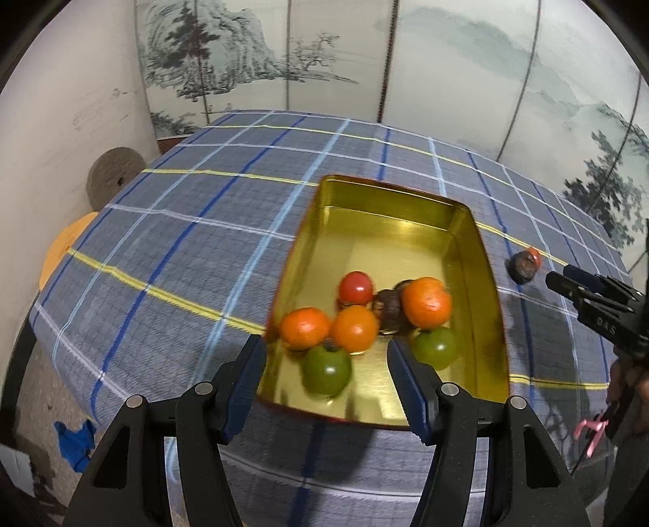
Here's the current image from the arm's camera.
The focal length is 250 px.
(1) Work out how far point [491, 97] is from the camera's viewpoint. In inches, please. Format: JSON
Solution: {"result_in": 21.9}
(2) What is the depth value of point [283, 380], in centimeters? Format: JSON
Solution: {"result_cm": 17.5}
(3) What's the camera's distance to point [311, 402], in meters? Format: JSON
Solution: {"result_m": 0.167}
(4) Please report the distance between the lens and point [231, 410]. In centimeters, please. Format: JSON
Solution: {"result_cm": 6.7}
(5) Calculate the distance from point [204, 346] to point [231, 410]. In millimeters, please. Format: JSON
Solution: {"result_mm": 141}
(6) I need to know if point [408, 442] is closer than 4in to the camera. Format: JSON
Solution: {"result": false}
